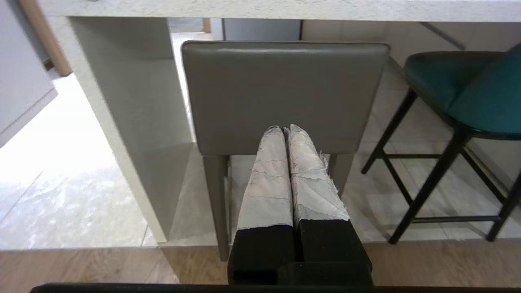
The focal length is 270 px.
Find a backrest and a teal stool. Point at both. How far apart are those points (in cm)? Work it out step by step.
Backrest: pixel (263, 84), depth ≈ 51.0 cm
Teal stool: pixel (465, 82), depth ≈ 73.8 cm
Offset across the image ≈ 57.8 cm
Depth offset = 73.8 − 51.0 = 22.8 cm
Straight-line distance = √(offset across the image² + depth offset²) = √(57.8² + 22.8²) = 62.1 cm
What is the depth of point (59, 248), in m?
1.018
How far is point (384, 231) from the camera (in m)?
1.098
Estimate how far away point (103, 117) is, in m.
0.637
